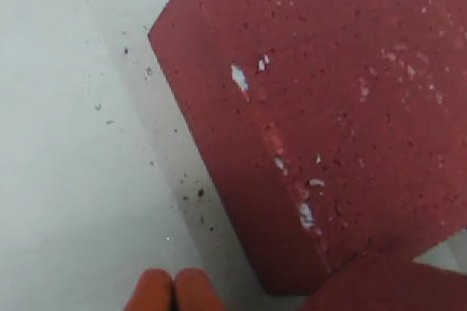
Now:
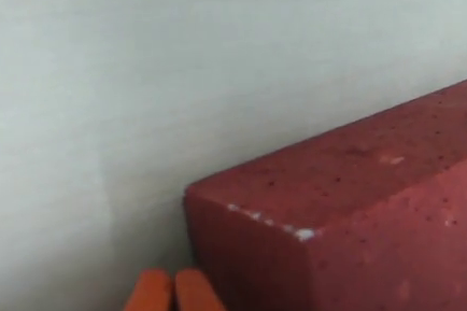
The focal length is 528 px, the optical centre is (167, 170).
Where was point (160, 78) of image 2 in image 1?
out of view
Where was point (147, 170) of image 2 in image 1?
out of view
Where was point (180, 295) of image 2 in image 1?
on the gripper
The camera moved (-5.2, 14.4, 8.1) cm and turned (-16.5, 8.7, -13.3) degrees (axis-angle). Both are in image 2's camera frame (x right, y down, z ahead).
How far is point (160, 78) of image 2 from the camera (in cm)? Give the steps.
Same point in image 1: out of view, so can't triangulate
Estimated depth ≈ 13.0 cm
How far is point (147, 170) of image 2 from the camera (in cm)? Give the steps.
Same point in image 1: out of view, so can't triangulate
Estimated depth ≈ 13.2 cm
